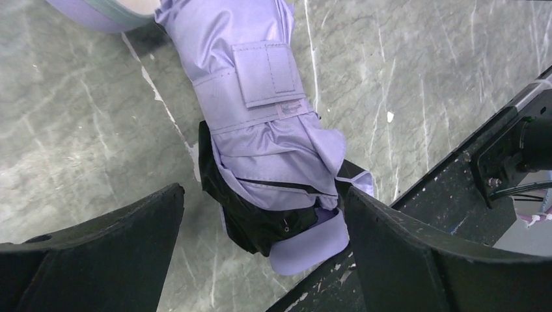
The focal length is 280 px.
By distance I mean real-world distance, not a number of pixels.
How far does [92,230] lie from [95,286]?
16 mm

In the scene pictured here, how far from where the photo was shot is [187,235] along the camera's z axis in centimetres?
18.4

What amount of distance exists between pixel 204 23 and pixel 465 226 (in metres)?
0.326

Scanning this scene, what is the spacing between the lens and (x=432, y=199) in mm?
285

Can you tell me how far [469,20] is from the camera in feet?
1.013

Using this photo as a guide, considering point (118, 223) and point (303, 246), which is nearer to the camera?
point (118, 223)

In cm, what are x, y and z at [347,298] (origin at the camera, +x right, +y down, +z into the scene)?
(6.3, 12.2, 24.1)

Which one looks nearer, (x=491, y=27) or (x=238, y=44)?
(x=238, y=44)

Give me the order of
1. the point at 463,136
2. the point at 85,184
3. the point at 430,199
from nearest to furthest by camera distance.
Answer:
the point at 85,184, the point at 430,199, the point at 463,136

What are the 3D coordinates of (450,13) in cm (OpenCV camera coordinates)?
(18.5, -15.3, 29.4)

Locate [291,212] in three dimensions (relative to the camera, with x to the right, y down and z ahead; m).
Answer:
(0.009, 0.030, 0.154)

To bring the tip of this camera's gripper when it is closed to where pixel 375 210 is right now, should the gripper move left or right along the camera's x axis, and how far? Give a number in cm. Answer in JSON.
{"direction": "right", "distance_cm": 4.4}

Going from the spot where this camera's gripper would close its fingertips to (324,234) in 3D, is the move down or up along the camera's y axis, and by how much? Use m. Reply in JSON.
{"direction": "down", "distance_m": 0.028}

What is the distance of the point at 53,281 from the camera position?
2.42 inches

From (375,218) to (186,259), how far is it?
5.25 inches

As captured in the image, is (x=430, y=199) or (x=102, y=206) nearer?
(x=102, y=206)

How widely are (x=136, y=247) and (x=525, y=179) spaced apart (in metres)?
0.442

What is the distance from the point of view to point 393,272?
3.41 inches

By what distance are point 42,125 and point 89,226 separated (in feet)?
0.330

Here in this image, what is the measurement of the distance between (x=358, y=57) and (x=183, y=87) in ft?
0.492

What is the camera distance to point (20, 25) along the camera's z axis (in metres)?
0.146

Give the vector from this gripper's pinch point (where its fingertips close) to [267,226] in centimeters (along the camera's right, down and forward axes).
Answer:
(0.2, 2.0, 0.2)

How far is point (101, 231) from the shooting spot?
0.083m

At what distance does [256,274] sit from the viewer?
20.6 cm

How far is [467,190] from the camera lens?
309 mm

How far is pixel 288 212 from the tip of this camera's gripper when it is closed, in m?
0.018

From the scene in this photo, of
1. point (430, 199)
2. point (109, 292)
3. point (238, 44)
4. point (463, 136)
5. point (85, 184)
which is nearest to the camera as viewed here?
point (109, 292)
